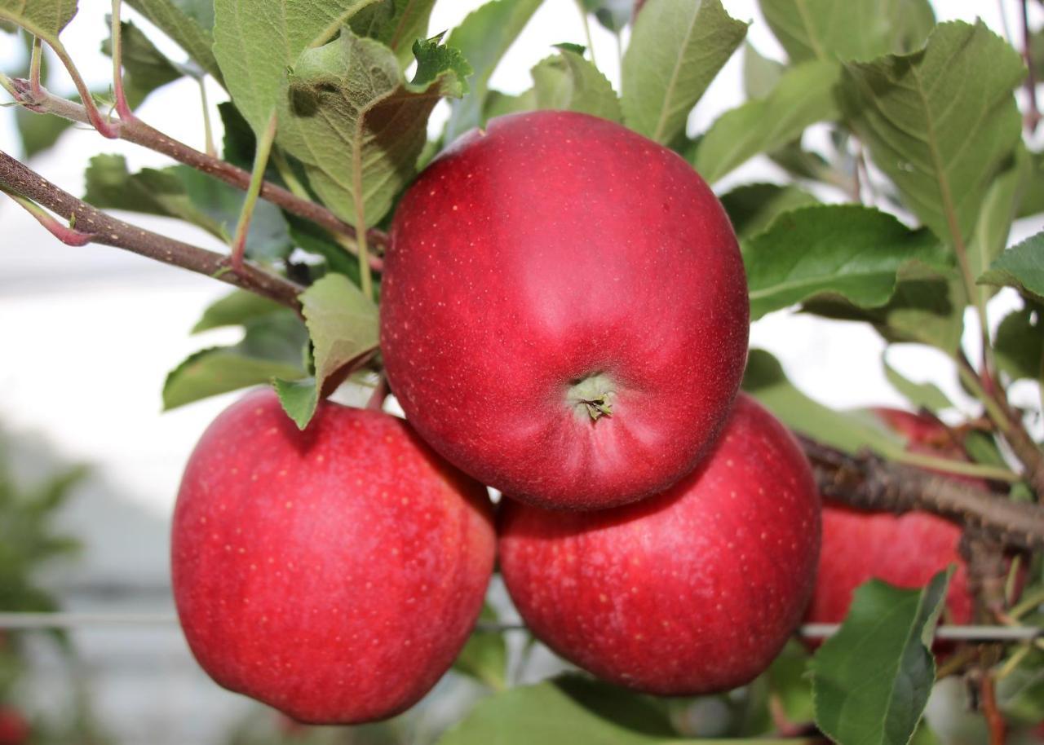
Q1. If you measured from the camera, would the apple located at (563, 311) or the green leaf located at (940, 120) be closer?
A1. The apple.

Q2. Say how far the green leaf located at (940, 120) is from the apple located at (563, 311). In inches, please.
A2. 5.2 in.

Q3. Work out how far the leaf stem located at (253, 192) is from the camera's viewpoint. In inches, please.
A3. 11.9 in.

